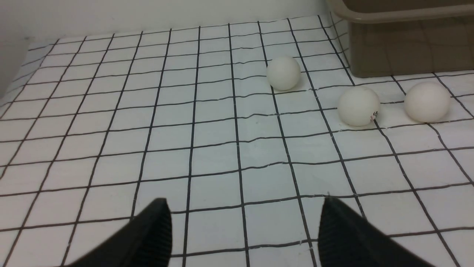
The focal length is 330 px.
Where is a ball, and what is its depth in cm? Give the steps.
Location: (283, 69)
Edge pixels: (266, 73), (300, 73)
Span in the image = 300 - 266 = 34 px
Actual span ~ 3.9 cm
Distance = focal length * actual span / span in the image = 330 * 3.9 / 34 = 37.9 cm
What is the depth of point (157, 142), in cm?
35.6
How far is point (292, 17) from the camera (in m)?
0.549
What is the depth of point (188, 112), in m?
0.390
